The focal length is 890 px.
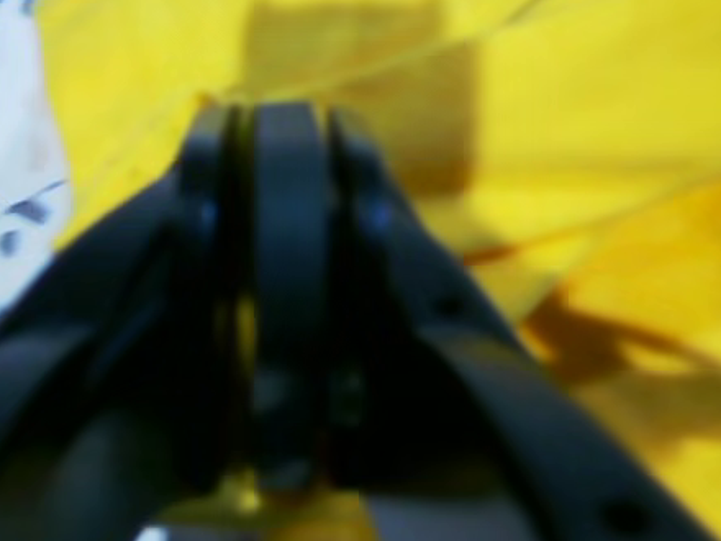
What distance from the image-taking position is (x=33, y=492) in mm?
71

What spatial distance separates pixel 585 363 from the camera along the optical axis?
0.642 feet

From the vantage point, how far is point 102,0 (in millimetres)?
221

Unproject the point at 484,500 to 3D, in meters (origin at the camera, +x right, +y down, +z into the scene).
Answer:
(0.009, 0.018, 0.072)

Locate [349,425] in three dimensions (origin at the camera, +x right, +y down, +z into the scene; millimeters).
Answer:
(-2, 17, 101)

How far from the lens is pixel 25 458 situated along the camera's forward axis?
0.224 ft

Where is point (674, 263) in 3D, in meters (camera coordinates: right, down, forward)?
(0.063, -0.002, 0.190)

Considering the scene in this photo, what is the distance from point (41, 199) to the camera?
0.23m

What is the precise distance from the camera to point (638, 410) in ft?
0.64

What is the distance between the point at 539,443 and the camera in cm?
7.2

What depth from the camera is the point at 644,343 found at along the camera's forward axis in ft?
0.64

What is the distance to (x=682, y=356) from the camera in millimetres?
192
